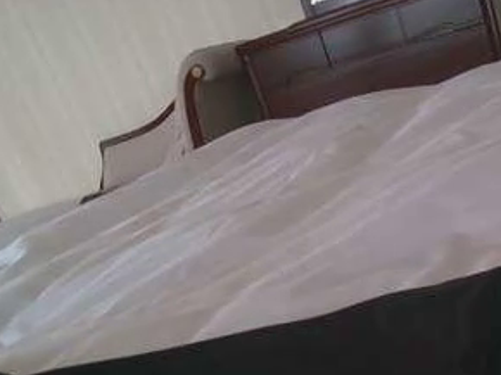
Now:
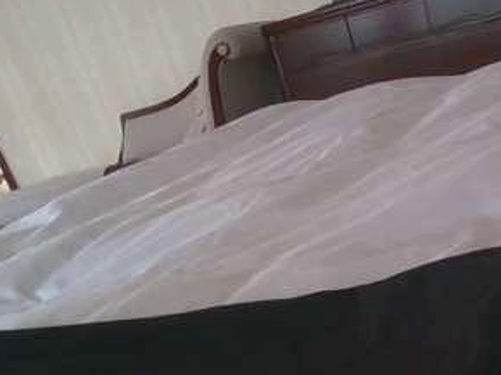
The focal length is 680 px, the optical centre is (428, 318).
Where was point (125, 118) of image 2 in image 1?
[104, 145]
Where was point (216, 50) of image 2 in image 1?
[191, 73]
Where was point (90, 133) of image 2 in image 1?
[70, 163]
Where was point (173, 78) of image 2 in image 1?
[150, 103]
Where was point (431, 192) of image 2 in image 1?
[401, 211]
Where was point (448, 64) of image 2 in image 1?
[421, 75]
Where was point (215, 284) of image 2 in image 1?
[175, 323]
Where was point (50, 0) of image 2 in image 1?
[22, 32]
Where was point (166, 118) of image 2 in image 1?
[145, 143]
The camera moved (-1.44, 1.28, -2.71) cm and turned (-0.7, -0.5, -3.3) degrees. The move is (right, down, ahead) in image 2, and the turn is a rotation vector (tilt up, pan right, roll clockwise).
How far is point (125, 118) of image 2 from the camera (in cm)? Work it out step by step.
In image 1: (104, 145)
Lens distortion: small
Without the rotation = (104, 145) rotated by (0.7, 0.5, 3.3) degrees = (121, 119)
Parallax in x = 121 − 125 = -4 px, too small to triangulate
Depth by eye ≈ 379.0 cm
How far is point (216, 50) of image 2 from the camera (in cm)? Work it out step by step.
In image 1: (191, 73)
Lens distortion: small
Without the rotation = (191, 73) rotated by (0.7, 0.5, 3.3) degrees = (211, 51)
Parallax in x = 211 − 216 = -5 px, too small to triangulate
Depth by eye ≈ 285.2 cm
